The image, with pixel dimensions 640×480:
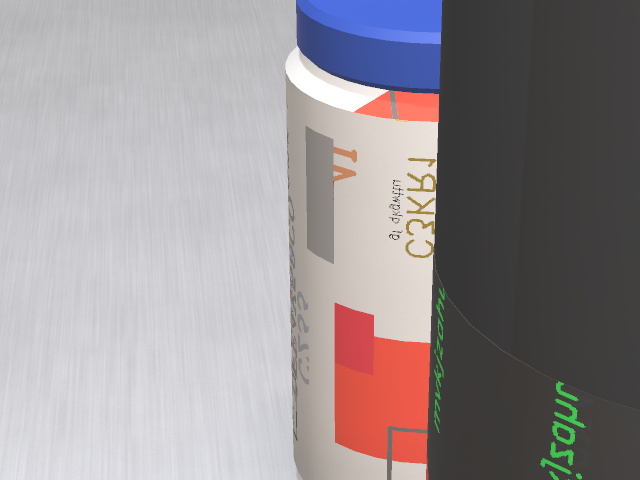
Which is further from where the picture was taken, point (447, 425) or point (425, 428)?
point (425, 428)

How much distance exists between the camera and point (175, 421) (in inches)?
17.46

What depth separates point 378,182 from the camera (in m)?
0.341

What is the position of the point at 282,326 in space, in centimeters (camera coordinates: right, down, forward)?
(-1.3, 3.0, 49.3)

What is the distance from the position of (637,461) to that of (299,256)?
0.201 m

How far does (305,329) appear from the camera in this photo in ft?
1.246

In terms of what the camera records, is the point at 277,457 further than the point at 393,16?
Yes

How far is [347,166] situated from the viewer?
0.344 meters

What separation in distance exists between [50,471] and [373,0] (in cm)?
17.4

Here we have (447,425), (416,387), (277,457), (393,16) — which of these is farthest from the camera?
(277,457)

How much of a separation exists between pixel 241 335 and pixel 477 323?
0.986 feet

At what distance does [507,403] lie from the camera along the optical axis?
19.1 centimetres

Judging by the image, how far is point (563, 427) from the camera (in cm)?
18.4

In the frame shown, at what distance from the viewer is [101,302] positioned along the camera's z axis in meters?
0.509

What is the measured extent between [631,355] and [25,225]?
420mm

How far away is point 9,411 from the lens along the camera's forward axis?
17.68 inches

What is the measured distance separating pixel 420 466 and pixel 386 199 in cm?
7.8

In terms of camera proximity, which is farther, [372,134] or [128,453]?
[128,453]

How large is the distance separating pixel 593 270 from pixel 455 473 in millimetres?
50

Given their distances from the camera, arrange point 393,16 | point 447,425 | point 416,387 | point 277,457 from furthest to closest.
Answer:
point 277,457
point 416,387
point 393,16
point 447,425

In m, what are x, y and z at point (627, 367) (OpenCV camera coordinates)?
(0.038, 0.016, 0.174)

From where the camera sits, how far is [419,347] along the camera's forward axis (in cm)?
36.0

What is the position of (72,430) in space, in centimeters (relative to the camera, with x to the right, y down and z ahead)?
(-7.6, 5.9, 44.0)
